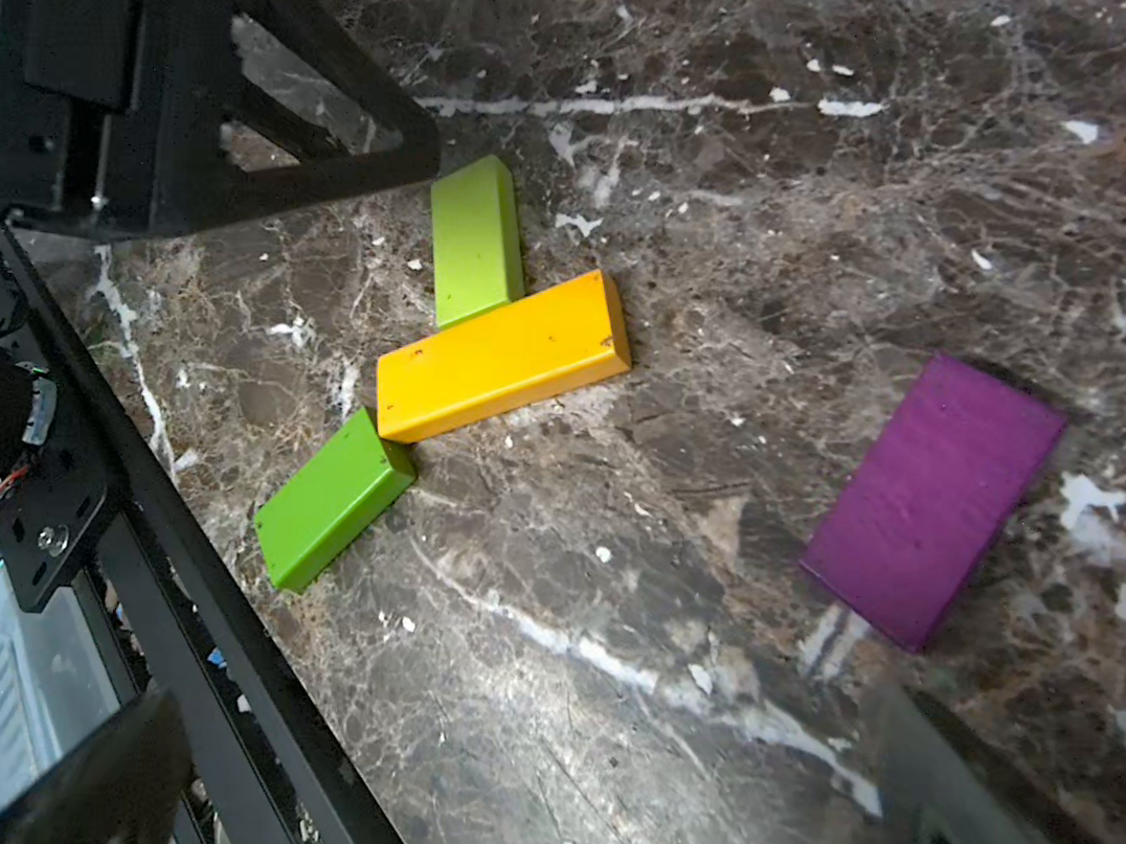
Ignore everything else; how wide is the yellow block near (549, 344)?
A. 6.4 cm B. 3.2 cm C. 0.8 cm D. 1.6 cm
B. 3.2 cm
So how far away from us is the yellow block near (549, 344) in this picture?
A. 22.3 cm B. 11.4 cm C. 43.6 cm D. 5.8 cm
A. 22.3 cm
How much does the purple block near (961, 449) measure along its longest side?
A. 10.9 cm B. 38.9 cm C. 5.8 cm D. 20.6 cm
C. 5.8 cm
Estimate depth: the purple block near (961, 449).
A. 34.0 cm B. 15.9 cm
B. 15.9 cm
